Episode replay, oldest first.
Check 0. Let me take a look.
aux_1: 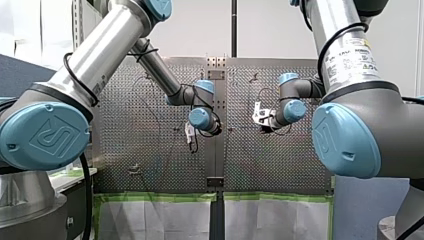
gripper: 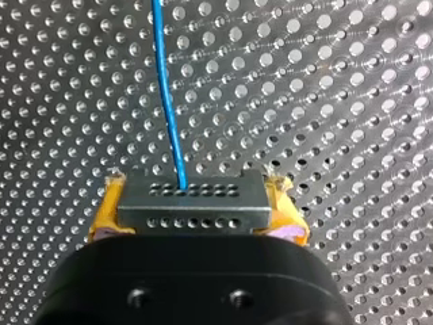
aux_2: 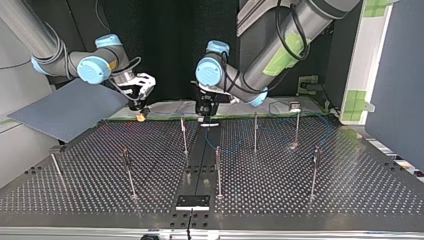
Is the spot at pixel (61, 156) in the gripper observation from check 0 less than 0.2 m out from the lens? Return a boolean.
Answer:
false
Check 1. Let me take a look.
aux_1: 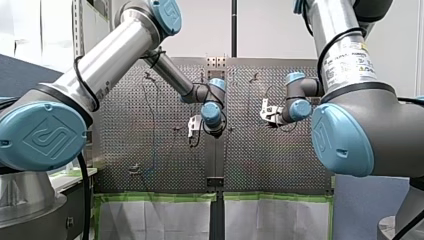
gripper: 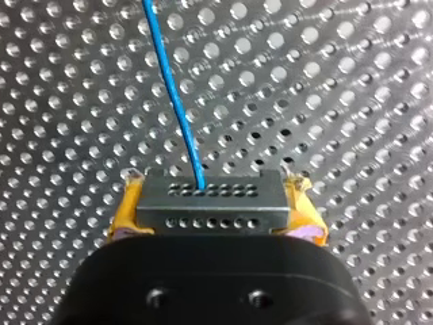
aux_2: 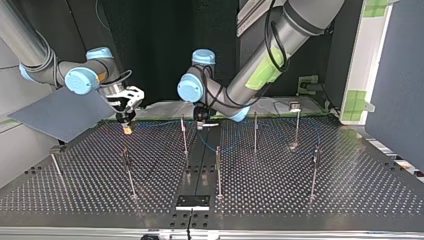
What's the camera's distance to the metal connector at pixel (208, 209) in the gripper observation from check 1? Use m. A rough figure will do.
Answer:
0.11 m
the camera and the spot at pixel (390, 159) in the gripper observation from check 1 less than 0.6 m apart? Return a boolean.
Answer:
true
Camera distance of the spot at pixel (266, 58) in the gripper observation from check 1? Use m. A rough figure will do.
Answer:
0.26 m
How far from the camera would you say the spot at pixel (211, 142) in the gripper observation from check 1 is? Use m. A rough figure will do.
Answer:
0.28 m
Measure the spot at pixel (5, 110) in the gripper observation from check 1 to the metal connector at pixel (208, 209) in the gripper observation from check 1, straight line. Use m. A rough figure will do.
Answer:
0.26 m
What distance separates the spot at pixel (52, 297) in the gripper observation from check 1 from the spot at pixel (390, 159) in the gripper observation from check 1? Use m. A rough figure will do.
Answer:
0.31 m
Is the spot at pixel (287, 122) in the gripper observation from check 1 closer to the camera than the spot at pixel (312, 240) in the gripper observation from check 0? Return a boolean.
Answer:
true
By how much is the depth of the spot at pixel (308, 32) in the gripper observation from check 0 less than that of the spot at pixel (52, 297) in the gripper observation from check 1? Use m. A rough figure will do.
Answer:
0.09 m
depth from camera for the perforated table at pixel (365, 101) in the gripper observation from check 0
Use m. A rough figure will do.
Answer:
0.29 m
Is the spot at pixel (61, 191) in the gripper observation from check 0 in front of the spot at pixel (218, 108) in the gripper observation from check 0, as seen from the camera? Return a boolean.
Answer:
false
